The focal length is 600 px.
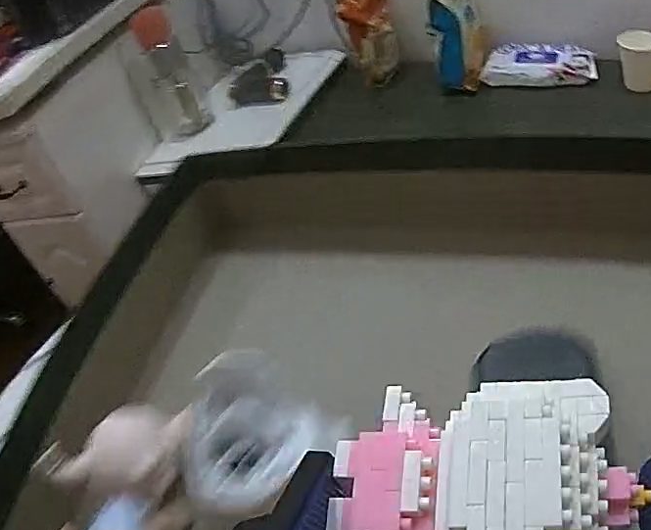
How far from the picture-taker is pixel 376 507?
0.102m

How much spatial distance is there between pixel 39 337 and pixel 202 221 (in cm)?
156.2

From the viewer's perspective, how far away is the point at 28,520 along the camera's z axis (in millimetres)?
230

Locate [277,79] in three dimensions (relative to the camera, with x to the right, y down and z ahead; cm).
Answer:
(-10.1, -34.1, 109.3)

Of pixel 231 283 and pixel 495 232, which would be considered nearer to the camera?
pixel 495 232

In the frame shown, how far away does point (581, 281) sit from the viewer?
0.810 feet

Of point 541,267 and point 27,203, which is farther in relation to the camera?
point 27,203

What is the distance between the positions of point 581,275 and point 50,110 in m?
0.954

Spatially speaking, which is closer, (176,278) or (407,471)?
(407,471)

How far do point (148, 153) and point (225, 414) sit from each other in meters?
1.041

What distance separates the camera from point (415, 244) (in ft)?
0.972

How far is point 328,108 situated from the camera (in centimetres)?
110.2

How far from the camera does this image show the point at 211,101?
1210mm

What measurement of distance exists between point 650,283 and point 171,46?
0.988 meters

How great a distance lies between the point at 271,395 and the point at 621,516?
136 mm

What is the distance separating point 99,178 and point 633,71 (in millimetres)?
936

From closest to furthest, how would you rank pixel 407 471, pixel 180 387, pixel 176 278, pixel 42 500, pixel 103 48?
1. pixel 407 471
2. pixel 42 500
3. pixel 180 387
4. pixel 176 278
5. pixel 103 48

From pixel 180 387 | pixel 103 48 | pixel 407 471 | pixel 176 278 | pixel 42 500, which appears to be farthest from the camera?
pixel 103 48

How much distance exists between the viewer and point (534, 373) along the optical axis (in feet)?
0.662

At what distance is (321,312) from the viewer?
11.33 inches

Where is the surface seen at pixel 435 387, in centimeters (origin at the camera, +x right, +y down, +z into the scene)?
(4.3, 4.9, 23.5)

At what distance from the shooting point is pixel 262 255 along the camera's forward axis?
0.333m

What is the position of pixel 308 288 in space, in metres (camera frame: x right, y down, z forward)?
(-0.008, 0.011, 0.301)
